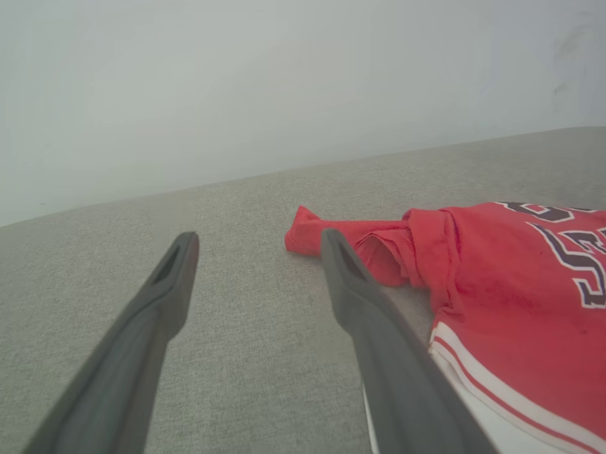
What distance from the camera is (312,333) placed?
0.699ft

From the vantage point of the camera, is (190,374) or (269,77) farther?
(269,77)

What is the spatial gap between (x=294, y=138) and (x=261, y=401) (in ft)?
1.67

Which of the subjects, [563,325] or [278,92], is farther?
[278,92]

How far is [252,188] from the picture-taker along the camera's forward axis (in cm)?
39.9

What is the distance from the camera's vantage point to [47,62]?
0.43 metres

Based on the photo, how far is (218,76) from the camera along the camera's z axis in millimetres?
512

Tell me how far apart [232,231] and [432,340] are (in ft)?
0.66

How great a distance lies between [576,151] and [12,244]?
755 mm

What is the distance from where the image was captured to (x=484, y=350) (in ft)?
0.63

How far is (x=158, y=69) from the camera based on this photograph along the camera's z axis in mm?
483

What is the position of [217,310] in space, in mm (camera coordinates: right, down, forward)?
(-65, 63, 230)

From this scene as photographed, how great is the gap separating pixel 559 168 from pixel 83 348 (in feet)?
1.77

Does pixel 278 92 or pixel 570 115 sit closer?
pixel 278 92

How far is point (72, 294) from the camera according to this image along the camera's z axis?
0.816 ft

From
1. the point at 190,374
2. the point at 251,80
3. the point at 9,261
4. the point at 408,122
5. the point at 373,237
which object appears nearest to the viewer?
the point at 190,374

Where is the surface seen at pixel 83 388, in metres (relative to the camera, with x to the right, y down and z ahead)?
(-0.041, 0.030, 0.053)

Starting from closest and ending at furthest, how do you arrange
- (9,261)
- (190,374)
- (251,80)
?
(190,374)
(9,261)
(251,80)

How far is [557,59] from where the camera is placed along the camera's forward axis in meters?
0.66

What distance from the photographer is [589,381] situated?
178mm

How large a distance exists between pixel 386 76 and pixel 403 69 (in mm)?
34

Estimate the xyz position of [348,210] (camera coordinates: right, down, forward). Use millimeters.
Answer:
(47, -17, 331)

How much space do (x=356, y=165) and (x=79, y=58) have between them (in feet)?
1.54
